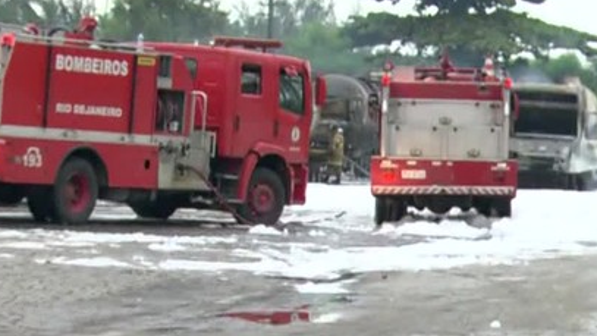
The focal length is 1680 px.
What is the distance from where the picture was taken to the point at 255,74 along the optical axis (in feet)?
88.1

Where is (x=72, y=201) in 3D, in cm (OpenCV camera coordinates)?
(-320, 48, 2401)

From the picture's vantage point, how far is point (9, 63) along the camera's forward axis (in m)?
23.1

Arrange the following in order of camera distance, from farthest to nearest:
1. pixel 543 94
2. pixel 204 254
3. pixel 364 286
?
pixel 543 94 → pixel 204 254 → pixel 364 286

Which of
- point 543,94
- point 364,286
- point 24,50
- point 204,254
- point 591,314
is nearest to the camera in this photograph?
point 591,314

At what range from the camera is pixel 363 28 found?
7072cm

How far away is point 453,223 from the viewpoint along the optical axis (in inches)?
1099

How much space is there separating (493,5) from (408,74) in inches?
1639

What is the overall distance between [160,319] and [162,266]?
419 centimetres

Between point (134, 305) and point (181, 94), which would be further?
point (181, 94)

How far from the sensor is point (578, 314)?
538 inches

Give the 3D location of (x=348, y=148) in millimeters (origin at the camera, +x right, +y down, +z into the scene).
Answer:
(1372, -524, 46232)

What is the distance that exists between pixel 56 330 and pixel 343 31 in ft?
201

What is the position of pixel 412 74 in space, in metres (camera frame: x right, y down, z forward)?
(2.05, -1.69, 30.13)

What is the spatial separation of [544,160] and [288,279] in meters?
25.1

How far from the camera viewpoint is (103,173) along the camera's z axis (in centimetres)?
2457

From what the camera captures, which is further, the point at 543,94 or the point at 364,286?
the point at 543,94

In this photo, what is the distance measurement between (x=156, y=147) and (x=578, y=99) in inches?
759

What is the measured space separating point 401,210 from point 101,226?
6445mm

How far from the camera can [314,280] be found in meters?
17.1

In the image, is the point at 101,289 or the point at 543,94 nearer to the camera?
the point at 101,289

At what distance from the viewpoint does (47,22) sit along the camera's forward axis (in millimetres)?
68785

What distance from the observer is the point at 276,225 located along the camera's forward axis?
2663 centimetres
